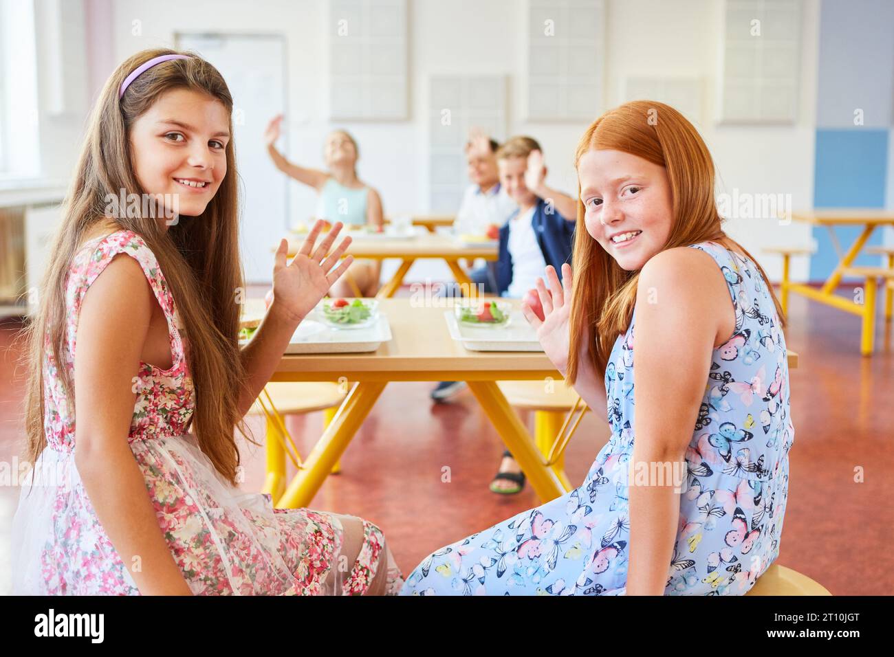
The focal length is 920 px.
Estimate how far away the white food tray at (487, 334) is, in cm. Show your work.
Edge pixels: (448, 331), (536, 333)
Real size ≈ 19.0 cm
Size in pixels = sqrt((536 - 448)^2 + (333 - 331)^2) = 88 px
Distance from the camera = focal length * real size / size in pixels = 920 * 19.0 / 88 = 198.6 cm
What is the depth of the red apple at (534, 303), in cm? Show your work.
Edge pixels: (531, 289), (542, 321)
Real size ≈ 6.3 cm
Size in pixels = sqrt((542 - 531)^2 + (321 - 289)^2) = 34 px
Distance from the camera = focal length * real size / size in pixels = 920 * 6.3 / 34 = 170.5 cm
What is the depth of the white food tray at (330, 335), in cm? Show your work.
Edge pixels: (288, 345), (392, 336)
Real size ≈ 21.5 cm
Size in pixels = sqrt((392 - 288)^2 + (345 - 336)^2) = 104 px
Distance from the camera = focal length * real size / size in pixels = 920 * 21.5 / 104 = 190.2 cm
